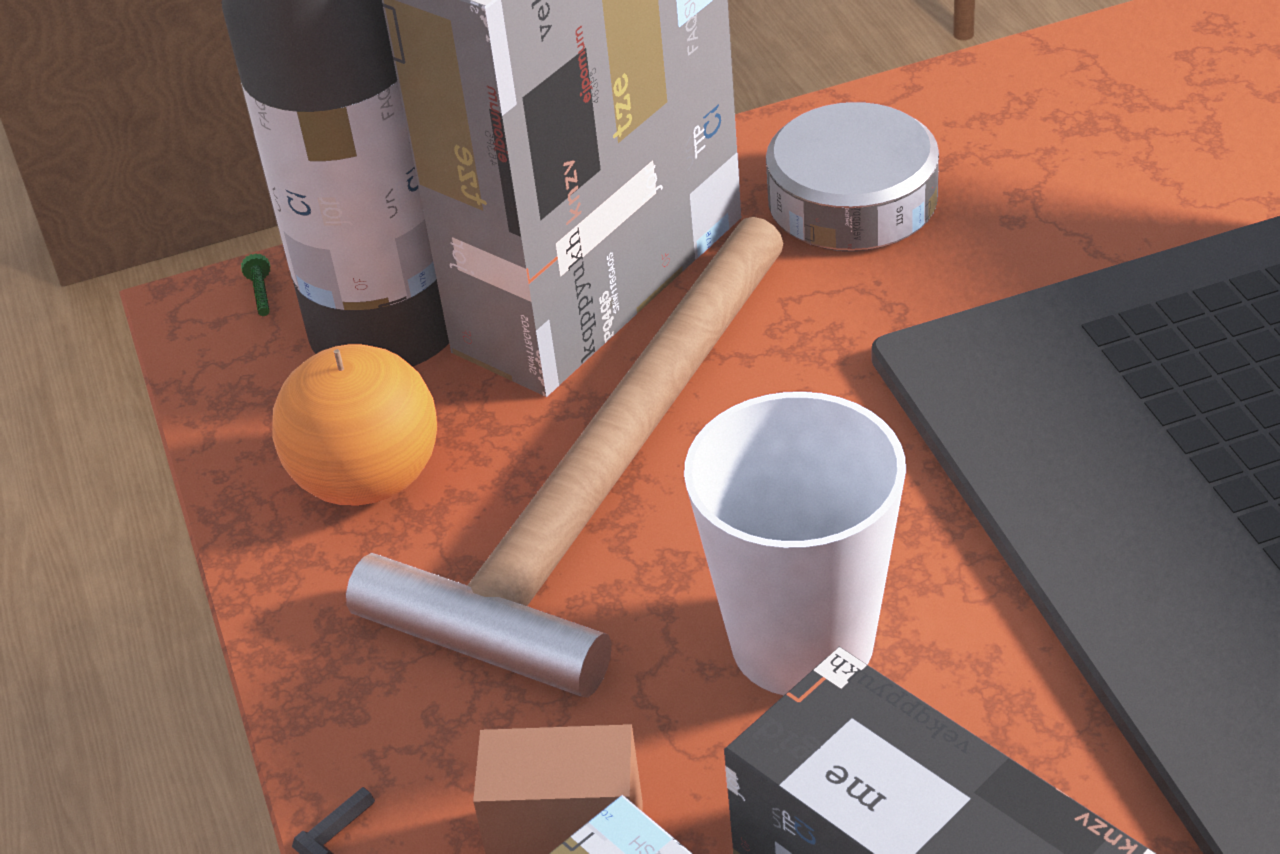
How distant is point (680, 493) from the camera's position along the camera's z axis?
0.892 meters

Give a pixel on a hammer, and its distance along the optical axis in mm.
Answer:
[567, 501], 861 mm

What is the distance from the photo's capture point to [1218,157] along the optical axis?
1.033 meters

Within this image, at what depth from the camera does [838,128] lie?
101.9 centimetres

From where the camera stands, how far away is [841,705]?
69.9 cm

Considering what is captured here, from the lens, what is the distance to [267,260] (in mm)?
1022

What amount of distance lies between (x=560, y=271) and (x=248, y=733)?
247 millimetres

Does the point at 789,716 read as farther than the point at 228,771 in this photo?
No

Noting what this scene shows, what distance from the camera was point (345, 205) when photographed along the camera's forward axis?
89.8cm

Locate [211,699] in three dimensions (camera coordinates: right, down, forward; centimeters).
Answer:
(-43.0, 27.3, 204.6)

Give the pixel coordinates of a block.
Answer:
(550, 783)

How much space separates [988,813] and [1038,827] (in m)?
0.016

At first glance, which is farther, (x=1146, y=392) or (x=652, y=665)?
(x=1146, y=392)

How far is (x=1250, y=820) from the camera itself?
73.1 centimetres

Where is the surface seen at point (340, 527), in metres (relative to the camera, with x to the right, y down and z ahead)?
(-0.131, 0.044, 0.894)

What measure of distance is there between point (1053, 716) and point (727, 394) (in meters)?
0.229

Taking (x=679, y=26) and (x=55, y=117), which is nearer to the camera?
(x=679, y=26)

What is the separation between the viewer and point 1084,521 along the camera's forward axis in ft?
2.767

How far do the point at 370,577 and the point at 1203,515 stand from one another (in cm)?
34.3
